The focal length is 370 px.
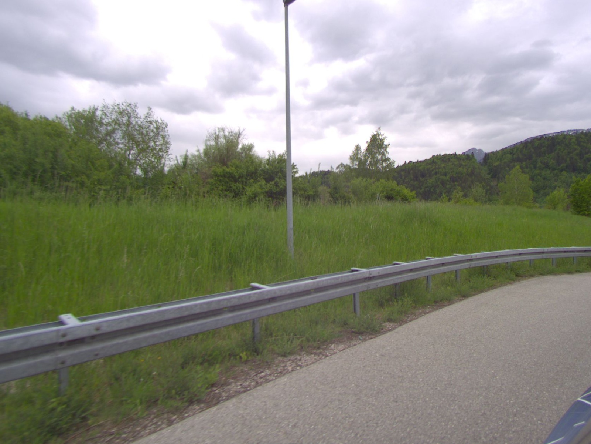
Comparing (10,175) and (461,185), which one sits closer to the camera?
(10,175)

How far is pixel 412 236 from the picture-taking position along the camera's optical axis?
11.8 m

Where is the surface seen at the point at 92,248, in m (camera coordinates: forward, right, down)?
(5.55, -3.07, 0.38)

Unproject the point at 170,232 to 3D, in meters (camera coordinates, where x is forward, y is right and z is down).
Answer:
(7.33, -2.51, 0.21)

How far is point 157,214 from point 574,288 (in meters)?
9.33

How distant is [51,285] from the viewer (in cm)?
488

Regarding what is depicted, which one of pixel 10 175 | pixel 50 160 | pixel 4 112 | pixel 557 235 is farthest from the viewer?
pixel 557 235

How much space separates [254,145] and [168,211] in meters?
10.5

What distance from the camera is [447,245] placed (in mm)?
12412

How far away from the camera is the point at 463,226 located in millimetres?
14309

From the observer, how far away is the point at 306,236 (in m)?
8.33

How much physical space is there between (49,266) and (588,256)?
1582 centimetres

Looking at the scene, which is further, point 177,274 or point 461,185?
point 461,185

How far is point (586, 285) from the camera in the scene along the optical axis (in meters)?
8.56

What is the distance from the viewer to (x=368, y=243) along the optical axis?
10614mm

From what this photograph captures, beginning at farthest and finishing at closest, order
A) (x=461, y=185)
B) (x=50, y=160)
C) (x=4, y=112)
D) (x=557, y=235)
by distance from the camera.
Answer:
(x=461, y=185) > (x=557, y=235) > (x=4, y=112) > (x=50, y=160)

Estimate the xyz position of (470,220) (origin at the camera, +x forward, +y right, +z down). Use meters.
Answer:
(16.57, 7.88, -0.08)

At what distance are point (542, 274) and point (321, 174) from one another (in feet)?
37.4

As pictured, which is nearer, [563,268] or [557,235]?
[563,268]

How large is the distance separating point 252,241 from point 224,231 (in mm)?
663

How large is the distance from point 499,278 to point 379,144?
40.5 metres

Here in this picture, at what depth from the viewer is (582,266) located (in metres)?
11.3

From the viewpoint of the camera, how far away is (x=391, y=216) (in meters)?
12.4
